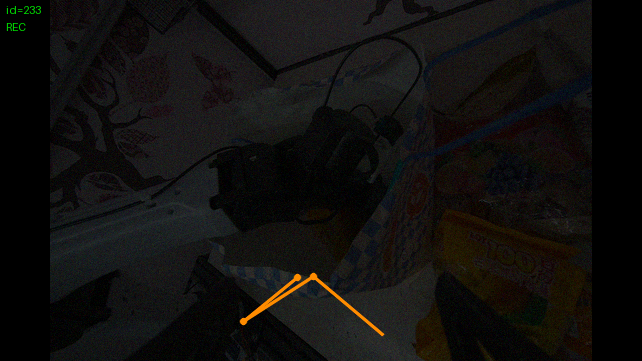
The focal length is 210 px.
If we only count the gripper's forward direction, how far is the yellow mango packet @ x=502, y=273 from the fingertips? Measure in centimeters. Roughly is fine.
approx. 8 cm
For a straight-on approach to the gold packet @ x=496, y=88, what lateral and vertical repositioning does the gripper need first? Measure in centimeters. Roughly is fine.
25 cm right and 5 cm up
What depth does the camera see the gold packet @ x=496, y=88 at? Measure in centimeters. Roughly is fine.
approx. 31 cm
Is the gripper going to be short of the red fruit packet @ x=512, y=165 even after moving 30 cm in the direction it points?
no
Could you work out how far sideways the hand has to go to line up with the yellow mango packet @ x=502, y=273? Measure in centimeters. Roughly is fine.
17 cm right
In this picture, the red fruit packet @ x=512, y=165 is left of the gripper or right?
right
